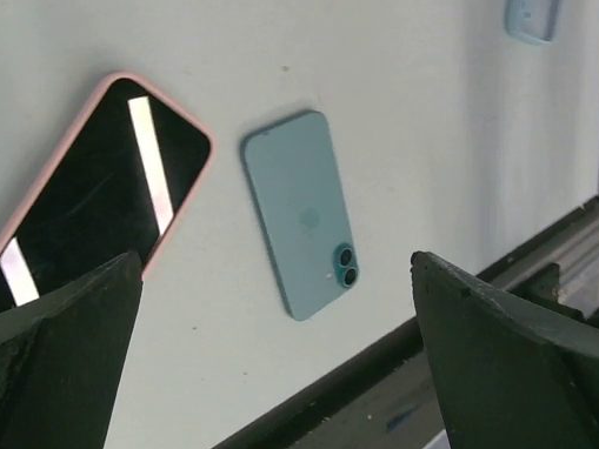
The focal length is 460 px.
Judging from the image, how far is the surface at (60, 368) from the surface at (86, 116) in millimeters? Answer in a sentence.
The estimated distance from the surface at (86, 116) to the surface at (60, 368) is 163 millimetres.
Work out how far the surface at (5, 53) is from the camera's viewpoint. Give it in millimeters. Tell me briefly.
The depth at the surface at (5, 53) is 203 millimetres.
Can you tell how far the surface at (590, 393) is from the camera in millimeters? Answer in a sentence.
Looking through the camera, the surface at (590, 393) is about 66 millimetres away.
